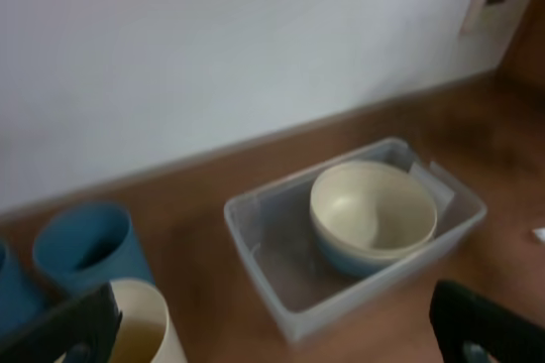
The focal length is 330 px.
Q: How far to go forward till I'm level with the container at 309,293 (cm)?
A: 27.0 centimetres.
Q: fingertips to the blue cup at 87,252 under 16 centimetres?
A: No.
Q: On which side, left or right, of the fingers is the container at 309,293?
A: Right.
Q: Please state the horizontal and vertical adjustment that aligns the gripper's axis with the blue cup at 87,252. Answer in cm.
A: 21.3 centimetres left / 15.9 centimetres down.
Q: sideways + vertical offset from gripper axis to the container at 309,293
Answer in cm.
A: 4.4 centimetres right / 26.8 centimetres down.
